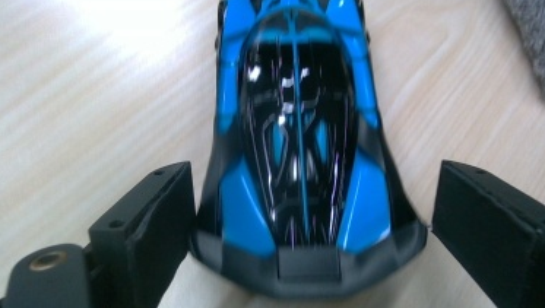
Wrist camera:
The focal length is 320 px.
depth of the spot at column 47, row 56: 17.1 cm.
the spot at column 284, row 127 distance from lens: 10.9 cm.
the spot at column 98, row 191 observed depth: 13.5 cm.
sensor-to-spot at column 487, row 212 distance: 7.0 cm.
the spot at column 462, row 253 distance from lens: 7.9 cm.
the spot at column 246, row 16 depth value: 14.2 cm.
